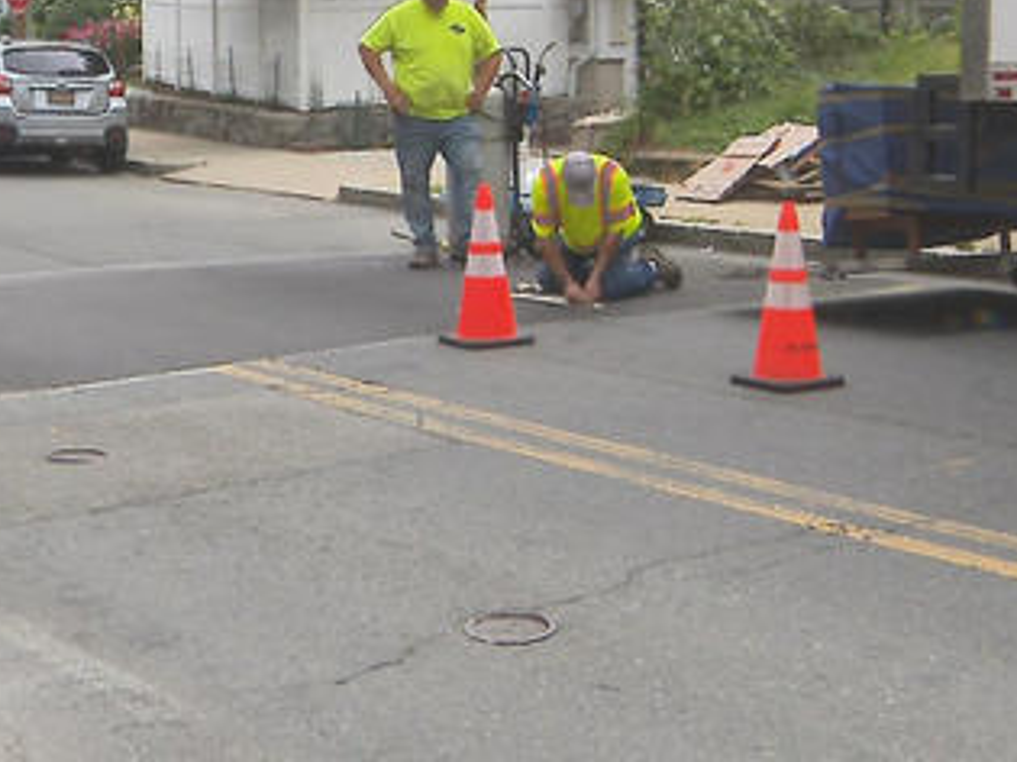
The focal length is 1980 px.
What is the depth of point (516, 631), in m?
5.453
